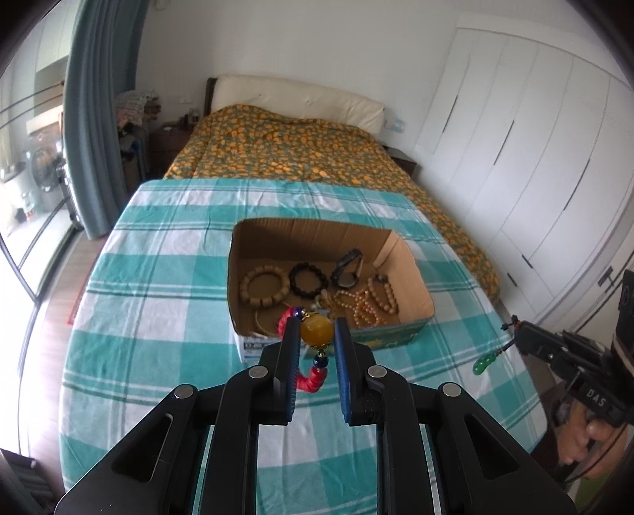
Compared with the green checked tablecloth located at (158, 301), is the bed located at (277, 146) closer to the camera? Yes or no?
No

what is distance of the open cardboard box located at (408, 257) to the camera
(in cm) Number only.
37.7

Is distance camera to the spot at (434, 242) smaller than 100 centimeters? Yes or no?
Yes

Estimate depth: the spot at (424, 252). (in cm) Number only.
54.3

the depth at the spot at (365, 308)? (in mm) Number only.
374

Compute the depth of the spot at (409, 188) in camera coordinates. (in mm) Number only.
1539

